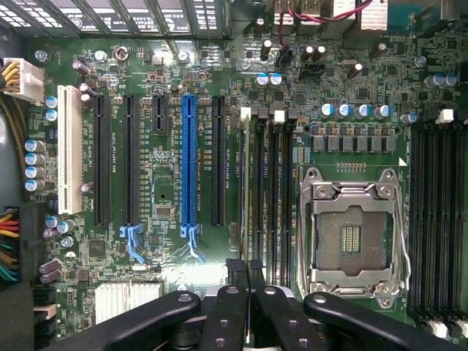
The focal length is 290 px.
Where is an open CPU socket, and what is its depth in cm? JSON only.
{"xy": [352, 238], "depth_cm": 20.9}
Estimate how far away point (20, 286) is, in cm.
17.5
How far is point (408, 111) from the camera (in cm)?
21.0
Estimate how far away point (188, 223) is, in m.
0.20
